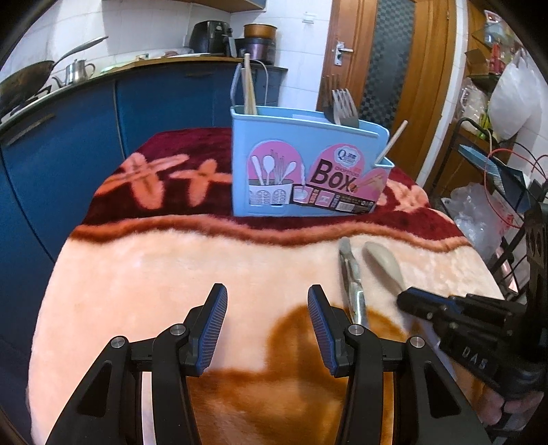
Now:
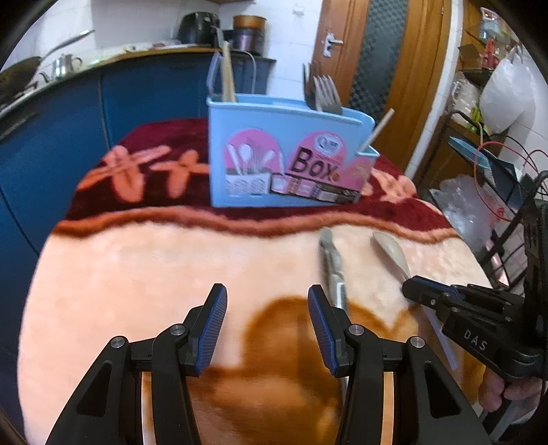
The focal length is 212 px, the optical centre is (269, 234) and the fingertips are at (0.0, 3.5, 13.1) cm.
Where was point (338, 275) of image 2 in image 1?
[356, 283]
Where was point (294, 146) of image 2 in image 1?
[315, 158]
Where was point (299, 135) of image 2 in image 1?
[319, 147]
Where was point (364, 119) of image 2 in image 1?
[380, 131]
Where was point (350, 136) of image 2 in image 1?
[367, 148]
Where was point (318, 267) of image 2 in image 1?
[338, 275]
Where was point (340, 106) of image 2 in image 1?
[357, 119]
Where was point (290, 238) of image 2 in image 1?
[311, 247]
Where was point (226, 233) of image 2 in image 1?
[249, 242]
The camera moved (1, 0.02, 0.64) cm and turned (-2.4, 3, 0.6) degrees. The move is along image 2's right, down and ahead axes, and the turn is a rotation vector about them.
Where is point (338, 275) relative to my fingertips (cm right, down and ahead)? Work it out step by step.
In image 1: (356, 283)
Lens distortion: small
Without the rotation = (356, 283) rotated by (2.4, -3, -0.6) degrees = (343, 272)
Parallax in x = 343 - 338 = 5 px, too small to triangulate
Estimated depth ≈ 16.4 cm
Right of the camera ≈ 5.6 cm
Down from the camera ≈ 3.4 cm
Offset = (right, down, depth) - fingertips = (5.6, 3.4, 16.4) - (0.0, 3.5, 13.1) = (5.6, -0.1, 3.3) cm
Between the fingers? no
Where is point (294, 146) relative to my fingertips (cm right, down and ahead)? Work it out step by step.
In image 1: (315, 158)
Lens distortion: small
Without the rotation = (315, 158) rotated by (2.4, -3, -0.6) degrees = (303, 148)
Parallax in x = 303 - 294 = 9 px, too small to triangulate
Estimated depth ≈ 18.0 cm
Right of the camera ≈ 2.3 cm
Down from the camera ≈ -8.0 cm
Offset = (right, down, depth) - fingertips = (2.3, -8.0, 18.0) - (0.0, 3.5, 13.1) = (2.3, -11.5, 4.9) cm
Between the fingers? no
